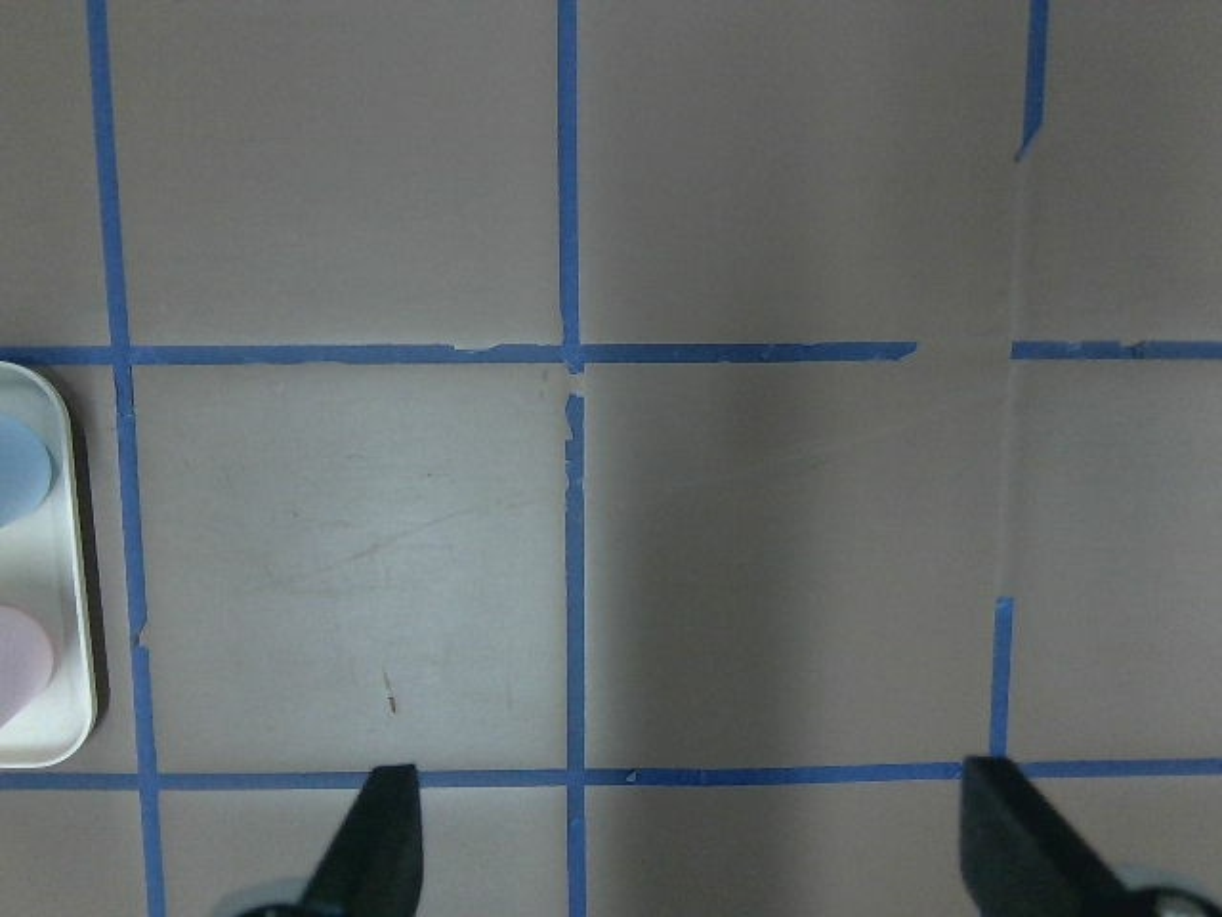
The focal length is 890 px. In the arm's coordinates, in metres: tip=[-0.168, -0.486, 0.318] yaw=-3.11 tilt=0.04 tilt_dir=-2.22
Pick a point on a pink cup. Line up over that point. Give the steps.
Pink cup: at (27, 654)
Spot straight below the gripper: (627, 520)
Offset right in the picture ≈ -0.315 m
Offset up in the picture ≈ -0.059 m
Picture right, in the arm's axes = (cos(yaw), sin(yaw)) = (cos(-3.11), sin(-3.11)) = (-1.000, -0.032)
Picture up, in the arm's axes = (-sin(yaw), cos(yaw)) = (0.032, -1.000)
Move = offset right × picture right + offset up × picture up = -0.315 × (-1.000, -0.032) + (-0.059) × (0.032, -1.000) = (0.313, 0.069) m
New position = tip + move = (-0.168, -0.486) + (0.313, 0.069) = (0.145, -0.417) m
Length of the move = √(0.313² + 0.069²) = 0.321 m
Lined up already (within 0.02 m)? 0.321 ≥ 0.02, so no
